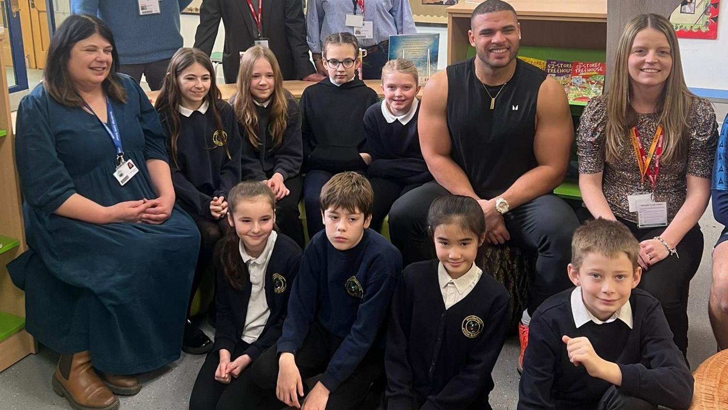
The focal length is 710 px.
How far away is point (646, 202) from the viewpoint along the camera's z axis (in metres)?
2.45

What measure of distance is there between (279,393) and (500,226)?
1.02m

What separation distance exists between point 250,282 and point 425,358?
26.6 inches

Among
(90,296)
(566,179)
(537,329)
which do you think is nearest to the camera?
(537,329)

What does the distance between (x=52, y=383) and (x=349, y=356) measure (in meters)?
1.12

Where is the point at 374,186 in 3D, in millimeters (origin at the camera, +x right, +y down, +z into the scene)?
(44, -76, 2979)

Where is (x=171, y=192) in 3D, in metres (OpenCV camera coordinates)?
(-0.72, -0.05, 2.65)

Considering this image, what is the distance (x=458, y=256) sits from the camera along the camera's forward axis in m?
2.03

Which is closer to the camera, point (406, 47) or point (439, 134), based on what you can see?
point (439, 134)

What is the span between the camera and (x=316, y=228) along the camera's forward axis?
9.71 ft

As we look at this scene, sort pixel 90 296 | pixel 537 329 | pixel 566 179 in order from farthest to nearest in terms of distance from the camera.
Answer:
pixel 566 179
pixel 90 296
pixel 537 329

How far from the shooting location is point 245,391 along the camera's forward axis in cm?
223

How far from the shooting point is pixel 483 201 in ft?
8.58

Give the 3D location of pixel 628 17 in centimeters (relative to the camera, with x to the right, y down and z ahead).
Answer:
(102, -72, 274)

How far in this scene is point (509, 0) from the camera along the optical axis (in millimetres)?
3354

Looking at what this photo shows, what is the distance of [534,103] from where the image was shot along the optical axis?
2609 mm

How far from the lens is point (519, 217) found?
8.56 feet

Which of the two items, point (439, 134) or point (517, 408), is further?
point (439, 134)

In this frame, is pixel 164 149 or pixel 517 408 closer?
pixel 517 408

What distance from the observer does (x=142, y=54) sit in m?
3.81

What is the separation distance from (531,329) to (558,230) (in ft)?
2.07

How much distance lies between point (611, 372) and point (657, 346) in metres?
0.18

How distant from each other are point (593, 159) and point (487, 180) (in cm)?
40
